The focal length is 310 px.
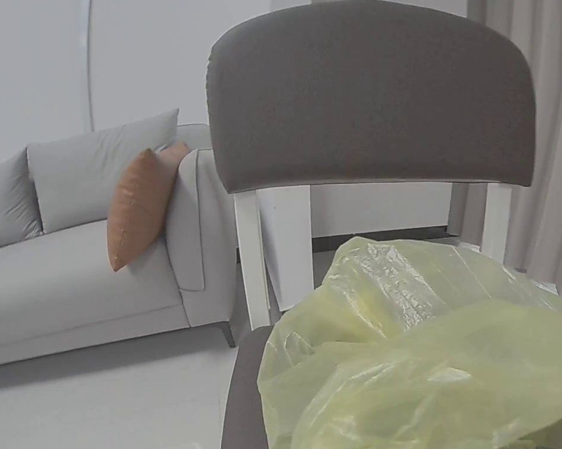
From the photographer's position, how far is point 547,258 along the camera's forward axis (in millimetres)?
1087

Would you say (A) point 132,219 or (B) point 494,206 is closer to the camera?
(B) point 494,206

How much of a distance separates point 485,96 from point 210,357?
1.028m

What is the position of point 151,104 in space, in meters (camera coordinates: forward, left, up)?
(1.492, 0.637, 0.587)

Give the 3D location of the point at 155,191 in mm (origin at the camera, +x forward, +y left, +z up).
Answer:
(768, 305, 87)

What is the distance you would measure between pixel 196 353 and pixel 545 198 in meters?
1.632

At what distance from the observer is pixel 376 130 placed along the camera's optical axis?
0.322m

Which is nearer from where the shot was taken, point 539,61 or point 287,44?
point 287,44

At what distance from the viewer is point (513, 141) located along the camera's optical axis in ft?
1.058

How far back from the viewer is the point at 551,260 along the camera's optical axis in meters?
1.069

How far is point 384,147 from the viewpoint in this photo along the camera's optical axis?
32.5 centimetres

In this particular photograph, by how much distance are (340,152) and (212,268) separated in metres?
0.689

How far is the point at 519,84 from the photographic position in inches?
12.18

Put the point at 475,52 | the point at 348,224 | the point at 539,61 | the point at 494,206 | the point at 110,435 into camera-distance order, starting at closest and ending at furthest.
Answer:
the point at 475,52
the point at 494,206
the point at 110,435
the point at 539,61
the point at 348,224

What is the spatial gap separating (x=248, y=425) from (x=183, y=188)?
73.4 centimetres

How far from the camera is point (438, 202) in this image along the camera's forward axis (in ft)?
6.022

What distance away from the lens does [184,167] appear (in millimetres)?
901

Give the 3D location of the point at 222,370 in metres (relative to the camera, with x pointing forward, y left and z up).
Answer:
(0.922, 0.205, -0.447)

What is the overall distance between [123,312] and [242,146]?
0.779 meters

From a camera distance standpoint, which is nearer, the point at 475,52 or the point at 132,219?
the point at 475,52

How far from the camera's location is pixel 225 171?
34.9cm

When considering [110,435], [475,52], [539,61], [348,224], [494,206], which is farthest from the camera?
[348,224]

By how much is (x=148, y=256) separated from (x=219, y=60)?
66.7 centimetres
